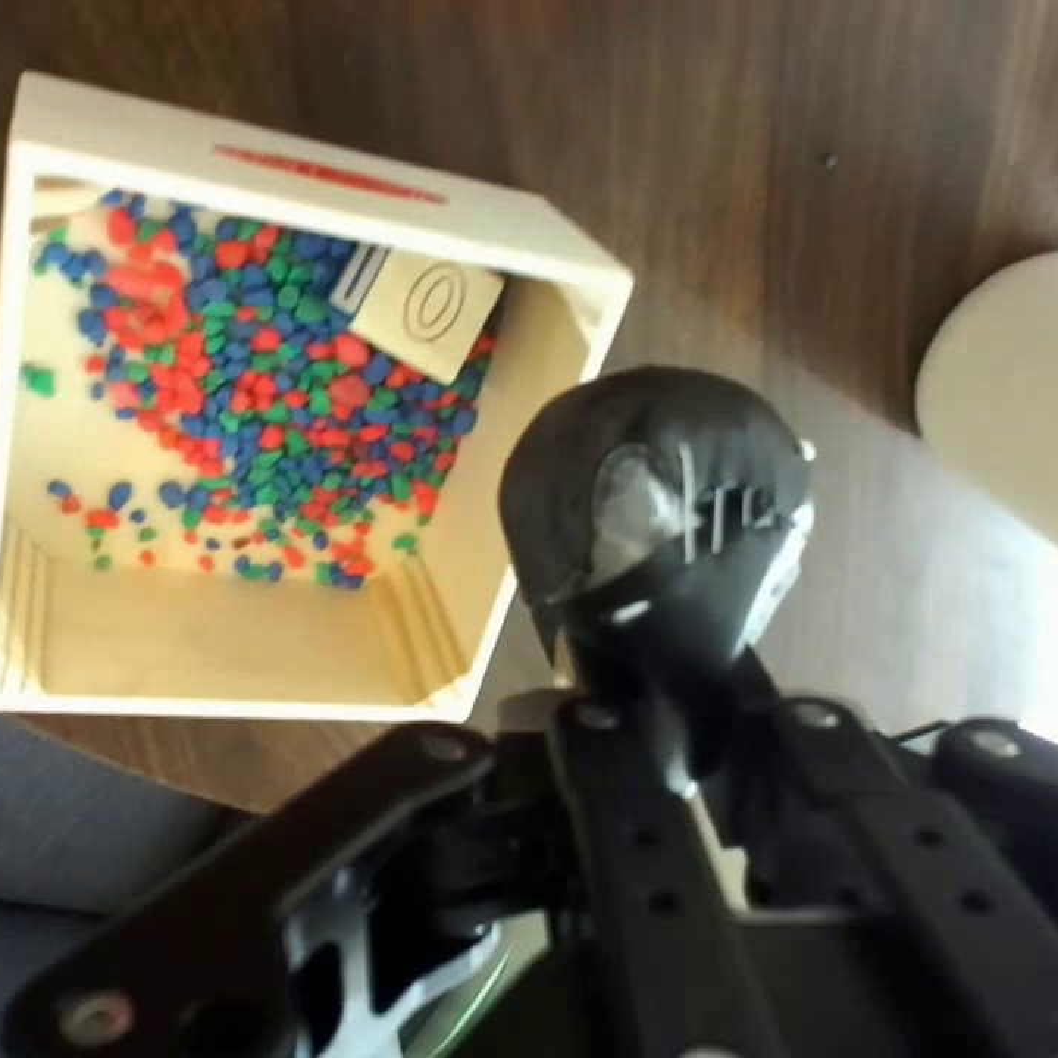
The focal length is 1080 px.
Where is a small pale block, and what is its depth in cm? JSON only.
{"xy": [426, 306], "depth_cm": 25.9}
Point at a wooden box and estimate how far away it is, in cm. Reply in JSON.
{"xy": [165, 641], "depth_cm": 29.0}
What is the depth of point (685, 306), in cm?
32.5
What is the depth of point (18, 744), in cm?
108.7
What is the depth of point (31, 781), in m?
1.117
